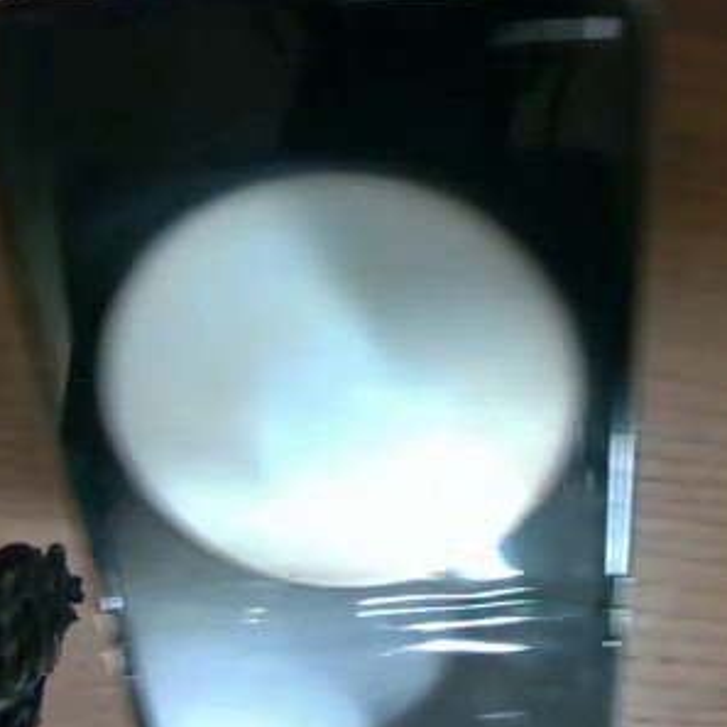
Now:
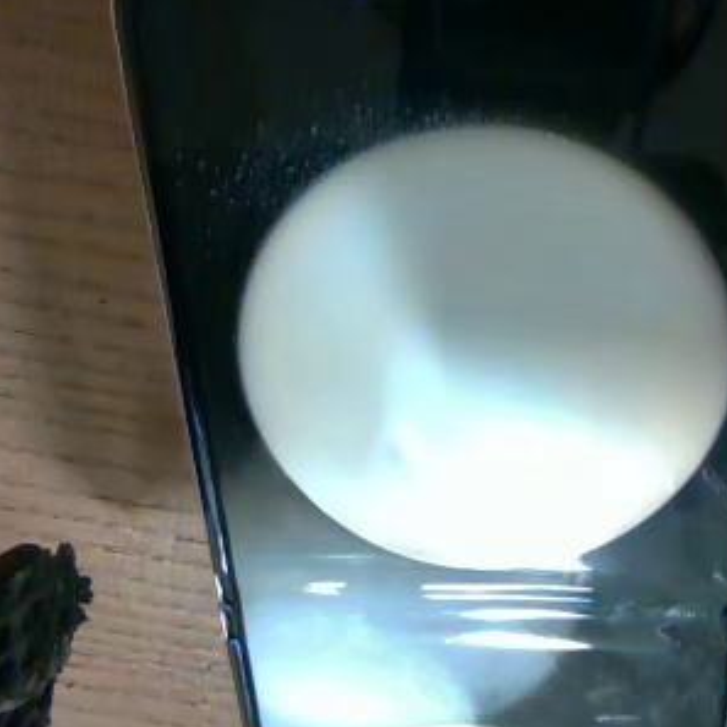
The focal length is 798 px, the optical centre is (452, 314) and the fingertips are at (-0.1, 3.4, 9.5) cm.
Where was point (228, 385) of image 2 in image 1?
[96, 420]
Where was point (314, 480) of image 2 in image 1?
[188, 509]
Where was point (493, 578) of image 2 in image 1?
[370, 592]
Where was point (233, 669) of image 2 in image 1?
[128, 706]
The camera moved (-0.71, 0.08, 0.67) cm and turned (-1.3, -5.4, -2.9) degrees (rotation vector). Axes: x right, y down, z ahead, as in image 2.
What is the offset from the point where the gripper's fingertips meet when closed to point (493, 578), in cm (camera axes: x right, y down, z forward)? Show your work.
Same point in image 1: (370, 592)
Lens distortion: small
With the camera's turn undone = (370, 592) rotated by (1.3, 5.4, 2.9) degrees = (433, 568)
Shift in x = 433 − 493 = -60 px
Pixels from centre = 433 − 452 = -19 px
Depth = (focal length × move right − pixels from centre × move ahead) ÷ shift = (798 × (-0.71) − (-19) × 0.67) ÷ (-60) = (-566.58 − (-12.73)) ÷ (-60) = -553.85 ÷ (-60) = 9.2 cm
Right of the camera = (x − centre x) × depth ÷ focal length = (493 − 452) × 9.2 ÷ 798 = 0.5 cm
Down from the camera = (y − centre y) × depth ÷ focal length = (578 − 314) × 9.2 ÷ 798 = 3.0 cm
Offset = (right, down, depth) − fingertips = (0.5, 3.0, 9.2) − (-0.1, 3.4, 9.5) = (0.6, -0.4, -0.3) cm
Would the fingertips close on that exact spot? yes
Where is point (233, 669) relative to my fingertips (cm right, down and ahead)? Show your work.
Same point in image 1: (128, 706)
Lens distortion: small, but the point shifts too little to triangulate reliably
Estimated depth ≈ 11.0 cm
Right of the camera = (x − centre x) × depth ÷ focal length = (233 − 452) × 11.0 ÷ 798 = -3.0 cm
Down from the camera = (y − centre y) × depth ÷ focal length = (669 − 314) × 11.0 ÷ 798 = 4.9 cm
Offset = (right, down, depth) − fingertips = (-3.0, 4.9, 11.0) − (-0.1, 3.4, 9.5) = (-2.9, 1.5, 1.5) cm
Would the fingertips close on that exact spot? no
